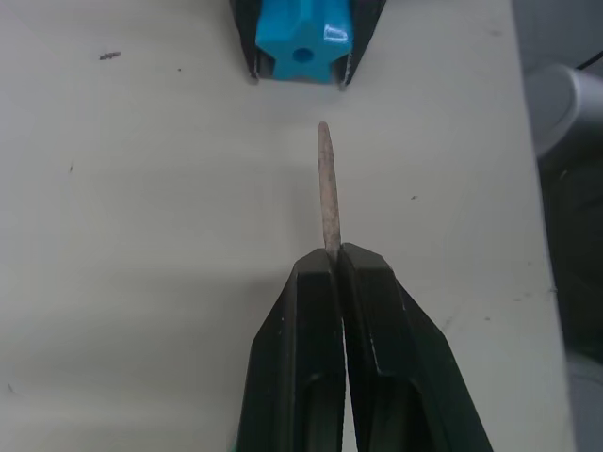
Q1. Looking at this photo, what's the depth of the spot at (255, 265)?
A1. I'd say 11.7 cm.

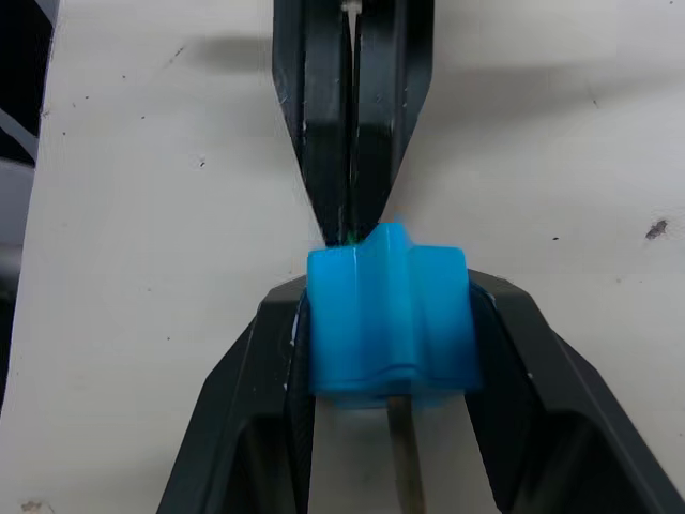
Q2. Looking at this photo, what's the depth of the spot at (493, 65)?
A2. I'd say 13.0 cm.

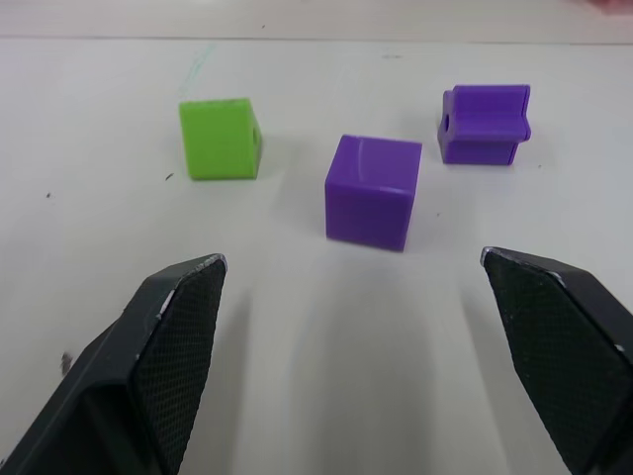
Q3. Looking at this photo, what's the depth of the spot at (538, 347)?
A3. I'd say 7.7 cm.

